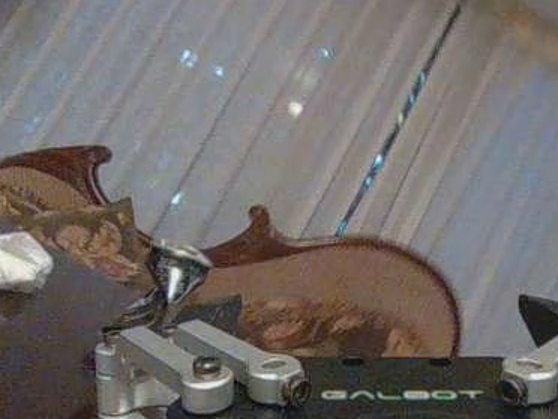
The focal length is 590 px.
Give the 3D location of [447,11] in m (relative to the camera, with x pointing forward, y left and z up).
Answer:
(2.651, -0.797, 0.939)

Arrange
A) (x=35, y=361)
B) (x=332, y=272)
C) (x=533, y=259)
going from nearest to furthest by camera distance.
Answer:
(x=35, y=361), (x=332, y=272), (x=533, y=259)

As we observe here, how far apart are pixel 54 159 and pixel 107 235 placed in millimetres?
491

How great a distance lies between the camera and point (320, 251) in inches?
78.68

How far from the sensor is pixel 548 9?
7.814 feet

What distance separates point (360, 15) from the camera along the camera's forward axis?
2.653 m

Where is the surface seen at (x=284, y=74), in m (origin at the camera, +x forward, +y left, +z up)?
(2.649, -0.027, 0.615)

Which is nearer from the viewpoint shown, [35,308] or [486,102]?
[35,308]

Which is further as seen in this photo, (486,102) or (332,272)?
(486,102)

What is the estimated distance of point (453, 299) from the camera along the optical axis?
1.980 meters

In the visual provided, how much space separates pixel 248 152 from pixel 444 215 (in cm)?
93.5

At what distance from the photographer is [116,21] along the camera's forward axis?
105.80 inches

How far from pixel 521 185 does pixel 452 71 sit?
62.8cm

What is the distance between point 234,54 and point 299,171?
60.7 centimetres

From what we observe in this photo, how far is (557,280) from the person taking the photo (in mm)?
2589

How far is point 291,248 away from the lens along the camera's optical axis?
2.023 metres

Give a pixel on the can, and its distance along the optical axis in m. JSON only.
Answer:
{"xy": [176, 274], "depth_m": 0.478}

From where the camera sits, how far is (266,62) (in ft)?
8.709
